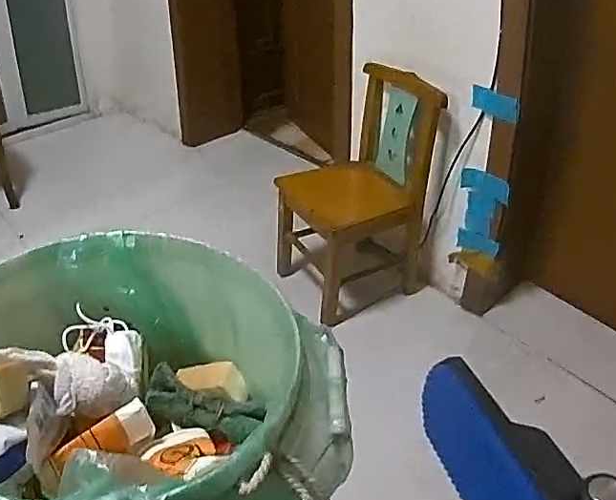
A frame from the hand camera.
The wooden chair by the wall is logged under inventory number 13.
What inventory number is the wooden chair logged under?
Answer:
The wooden chair is logged under inventory number 13.
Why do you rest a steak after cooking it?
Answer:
To keep the juices in
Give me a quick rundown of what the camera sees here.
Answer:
It's an indoor room with a pale floor, white walls and brown door frames. A bin full of mixed items sits in the near left, with a wooden seat standing by the wall behind it. A blue and black object pokes in from the lower right.
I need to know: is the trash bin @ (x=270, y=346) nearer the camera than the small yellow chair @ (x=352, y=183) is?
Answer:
Yes
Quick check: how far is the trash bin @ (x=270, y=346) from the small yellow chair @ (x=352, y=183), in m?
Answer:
Approximately 0.98 m.
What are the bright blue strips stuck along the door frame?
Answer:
They look like pieces of blue tape.
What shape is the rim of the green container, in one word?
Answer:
Round
